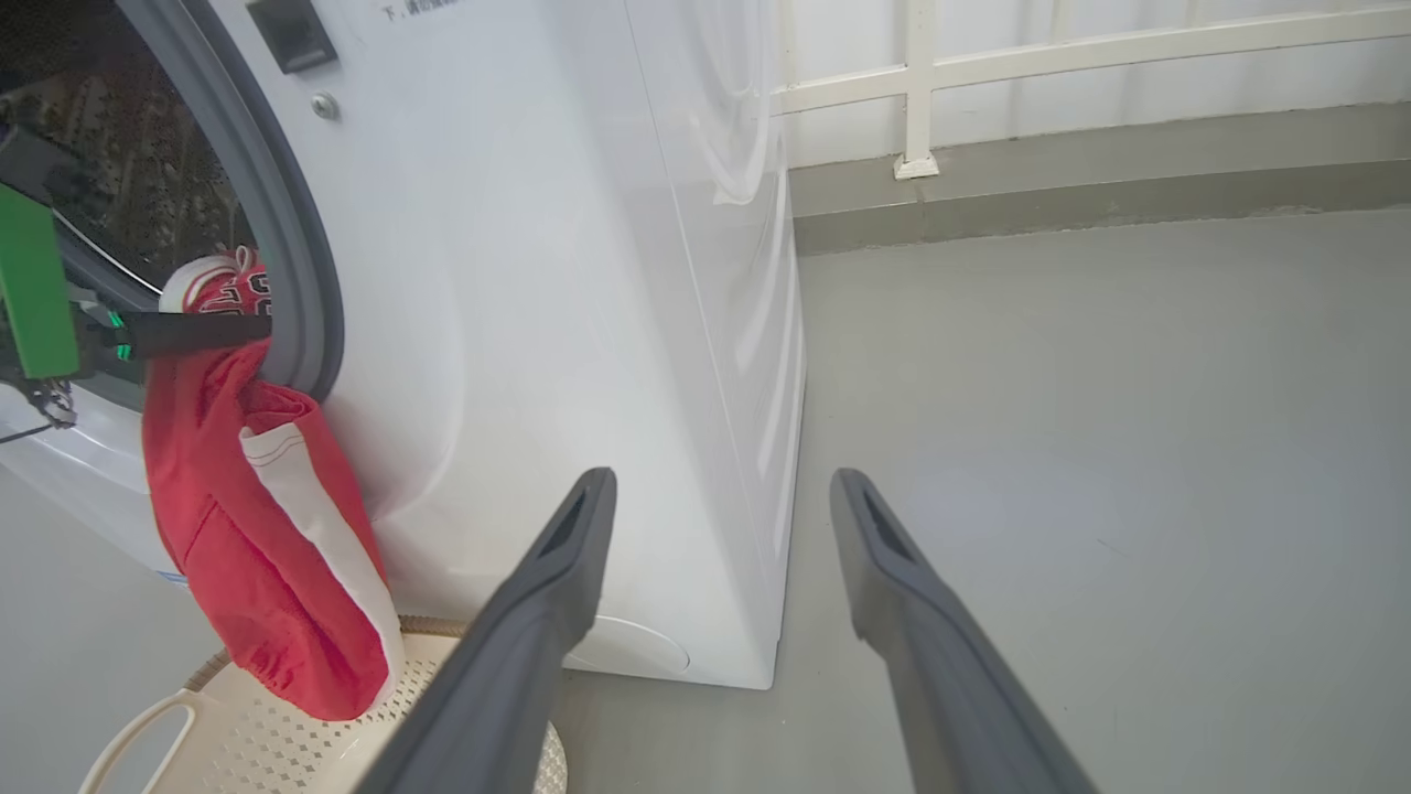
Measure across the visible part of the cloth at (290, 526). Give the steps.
Physical size ≈ 10.9 cm
Endpoints: (176, 565), (362, 503)
Size in the image = √((362 − 176)² + (565 − 503)²) = 196 px
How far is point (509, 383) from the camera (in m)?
0.215
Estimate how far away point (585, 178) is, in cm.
15.3
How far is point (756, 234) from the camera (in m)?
0.359
